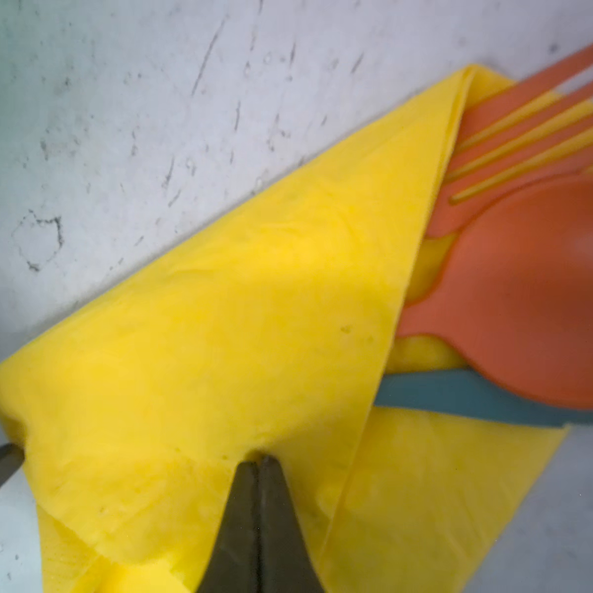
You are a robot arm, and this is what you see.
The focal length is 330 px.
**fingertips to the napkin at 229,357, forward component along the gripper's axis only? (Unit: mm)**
13 millimetres

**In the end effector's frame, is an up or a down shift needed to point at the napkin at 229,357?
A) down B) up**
B) up

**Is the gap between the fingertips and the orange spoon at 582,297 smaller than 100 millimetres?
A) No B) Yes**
B) Yes

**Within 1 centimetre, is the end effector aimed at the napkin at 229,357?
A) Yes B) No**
B) No

